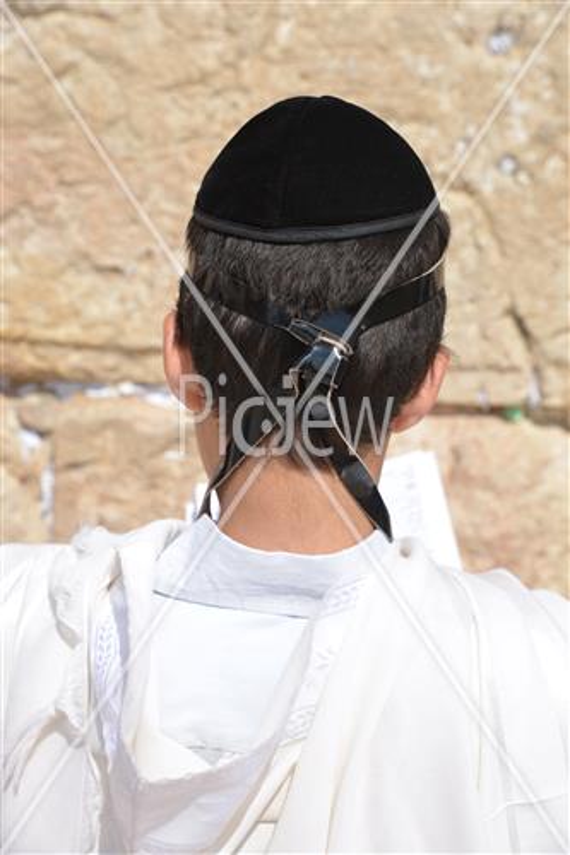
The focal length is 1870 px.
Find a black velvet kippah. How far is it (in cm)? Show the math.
Pixel: (314, 176)
Endpoints: (202, 183), (425, 170)
Span in pixels = sqrt((425 - 202)^2 + (183 - 170)^2) = 223 px
Actual span: about 13.3 cm
Depth = focal length * actual span / span in pixels = 1870 * 13.3 / 223 = 111.5 cm
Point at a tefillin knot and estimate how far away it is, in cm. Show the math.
Pixel: (319, 359)
Endpoints: (314, 324), (319, 416)
Span in pixels = sqrt((319 - 314)^2 + (416 - 324)^2) = 92 px
Actual span: about 5.4 cm
Depth = focal length * actual span / span in pixels = 1870 * 5.4 / 92 = 109.8 cm
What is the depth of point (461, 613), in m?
1.15
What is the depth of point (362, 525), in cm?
115.5
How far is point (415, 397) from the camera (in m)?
1.18
